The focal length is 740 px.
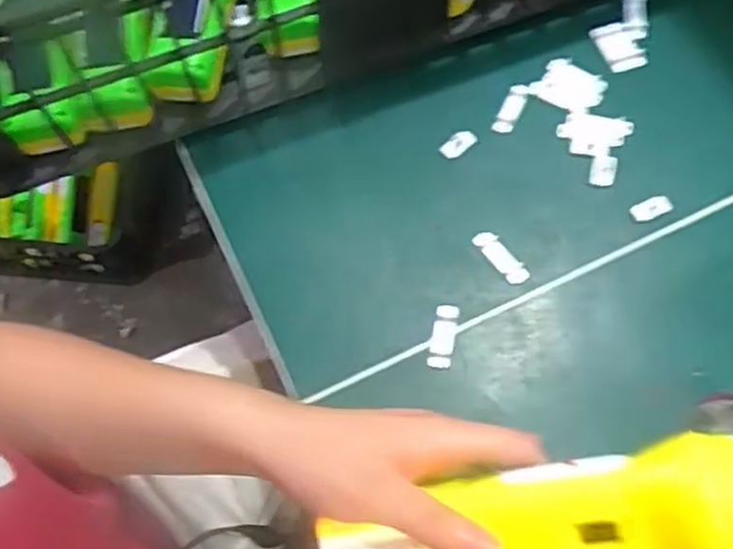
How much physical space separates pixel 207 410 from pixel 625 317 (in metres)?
0.247

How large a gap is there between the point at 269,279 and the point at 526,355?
15.7cm

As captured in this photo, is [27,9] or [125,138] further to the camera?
[125,138]

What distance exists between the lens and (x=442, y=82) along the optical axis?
494 mm

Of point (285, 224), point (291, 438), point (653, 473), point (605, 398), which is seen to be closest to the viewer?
point (653, 473)

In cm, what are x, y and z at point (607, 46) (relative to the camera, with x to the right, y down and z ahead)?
(16.0, -15.2, 49.7)

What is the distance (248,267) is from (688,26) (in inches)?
13.06

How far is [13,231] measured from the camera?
1157 millimetres

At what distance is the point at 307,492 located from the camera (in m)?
0.294

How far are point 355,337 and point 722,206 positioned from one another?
0.236 metres

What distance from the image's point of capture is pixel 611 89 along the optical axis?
0.485 metres

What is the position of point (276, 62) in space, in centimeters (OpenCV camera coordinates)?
(-5.9, -14.0, 49.2)

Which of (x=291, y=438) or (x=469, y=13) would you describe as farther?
(x=469, y=13)

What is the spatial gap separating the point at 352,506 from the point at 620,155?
296 millimetres

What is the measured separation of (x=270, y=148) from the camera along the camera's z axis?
0.477 meters

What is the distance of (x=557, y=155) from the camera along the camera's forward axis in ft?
1.545

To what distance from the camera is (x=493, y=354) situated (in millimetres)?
425

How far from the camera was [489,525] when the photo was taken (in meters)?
0.271

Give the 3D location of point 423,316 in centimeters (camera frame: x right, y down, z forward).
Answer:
(3.3, 2.4, 43.1)

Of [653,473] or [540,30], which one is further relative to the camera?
[540,30]

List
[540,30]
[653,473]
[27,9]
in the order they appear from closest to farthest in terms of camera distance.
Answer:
[653,473]
[27,9]
[540,30]

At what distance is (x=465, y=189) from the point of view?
46.4cm

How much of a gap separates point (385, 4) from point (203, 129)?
138mm
